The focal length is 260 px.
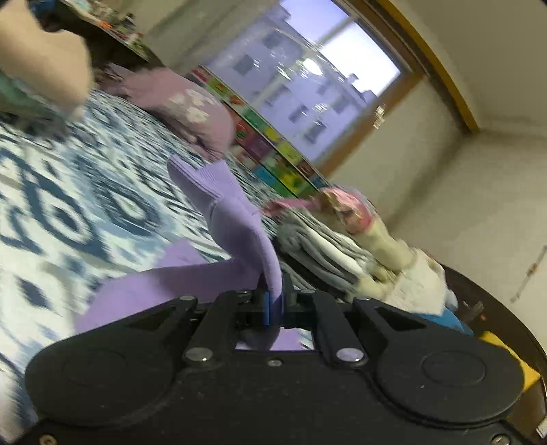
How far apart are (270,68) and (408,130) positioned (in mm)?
1204

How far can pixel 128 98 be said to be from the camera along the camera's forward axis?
1.009m

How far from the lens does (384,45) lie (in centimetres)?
164.6

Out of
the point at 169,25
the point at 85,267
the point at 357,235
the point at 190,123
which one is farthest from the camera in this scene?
the point at 169,25

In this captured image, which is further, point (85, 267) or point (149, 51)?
point (149, 51)

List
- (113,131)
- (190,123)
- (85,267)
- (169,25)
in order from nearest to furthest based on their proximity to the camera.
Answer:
(85,267)
(113,131)
(190,123)
(169,25)

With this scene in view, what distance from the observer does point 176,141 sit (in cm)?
103.5

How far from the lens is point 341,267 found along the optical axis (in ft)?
1.859

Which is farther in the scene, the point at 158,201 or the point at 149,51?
the point at 149,51

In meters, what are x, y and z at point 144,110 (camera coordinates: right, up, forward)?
(-0.626, 0.529, 1.029)

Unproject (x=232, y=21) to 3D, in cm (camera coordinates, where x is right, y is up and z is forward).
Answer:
(-29.7, 138.7, 136.9)

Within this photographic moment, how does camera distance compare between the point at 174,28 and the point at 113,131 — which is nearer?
the point at 113,131

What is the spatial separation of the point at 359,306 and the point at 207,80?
180.4 centimetres

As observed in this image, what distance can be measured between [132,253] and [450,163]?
2417 mm

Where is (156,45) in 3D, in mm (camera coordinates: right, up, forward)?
(-813, 1198, 1309)

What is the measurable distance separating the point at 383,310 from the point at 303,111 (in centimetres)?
186.6

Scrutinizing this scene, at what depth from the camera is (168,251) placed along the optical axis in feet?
1.219

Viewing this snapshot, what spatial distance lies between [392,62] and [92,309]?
244.0 cm

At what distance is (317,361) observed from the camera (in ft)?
0.192

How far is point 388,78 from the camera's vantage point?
178.5 centimetres

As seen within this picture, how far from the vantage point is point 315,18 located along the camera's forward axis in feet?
5.008

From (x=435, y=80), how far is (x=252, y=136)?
5.632ft

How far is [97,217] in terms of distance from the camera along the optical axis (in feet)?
0.927
